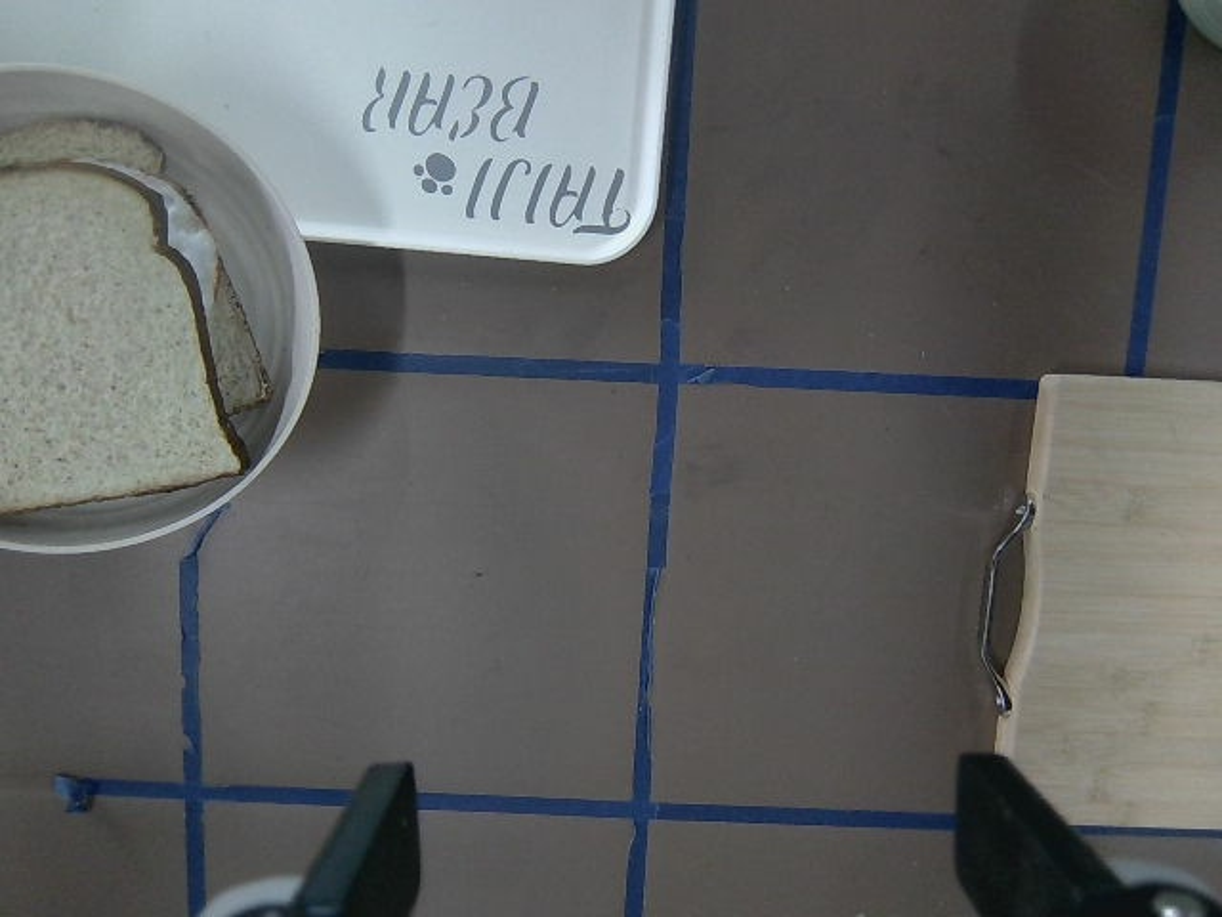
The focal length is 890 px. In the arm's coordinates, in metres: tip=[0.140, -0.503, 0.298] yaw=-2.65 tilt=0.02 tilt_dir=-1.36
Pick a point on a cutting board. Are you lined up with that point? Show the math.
Cutting board: at (1114, 673)
Going straight down, the gripper lands at: (636, 518)
Gap right in the image ≈ 0.245 m
Gap up in the image ≈ -0.085 m
Image right, in the arm's axes = (cos(yaw), sin(yaw)) = (cos(-2.65), sin(-2.65)) = (-0.882, -0.472)
Image up, in the arm's axes = (-sin(yaw), cos(yaw)) = (0.472, -0.882)
Move = gap right × image right + gap up × image up = 0.245 × (-0.882, -0.472) + (-0.085) × (0.472, -0.882) = (-0.256, -0.041) m
New position = tip + move = (0.140, -0.503) + (-0.256, -0.041) = (-0.116, -0.544) m
Distance to move = √((-0.256)² + (-0.041)²) = 0.259 m
Lined up (within 0.02 m)? 0.259 ≥ 0.02, so no
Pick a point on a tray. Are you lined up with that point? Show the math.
Tray: at (455, 125)
Going straight down, the gripper lands at: (636, 518)
Gap right in the image ≈ -0.084 m
Gap up in the image ≈ 0.195 m
Image right, in the arm's axes = (cos(yaw), sin(yaw)) = (cos(-2.65), sin(-2.65)) = (-0.882, -0.472)
Image up, in the arm's axes = (-sin(yaw), cos(yaw)) = (0.472, -0.882)
Move = gap right × image right + gap up × image up = -0.084 × (-0.882, -0.472) + 0.195 × (0.472, -0.882) = (0.166, -0.132) m
New position = tip + move = (0.140, -0.503) + (0.166, -0.132) = (0.306, -0.635) m
Distance to move = √(0.166² + (-0.132)²) = 0.212 m
Lined up (within 0.02 m)? 0.212 ≥ 0.02, so no
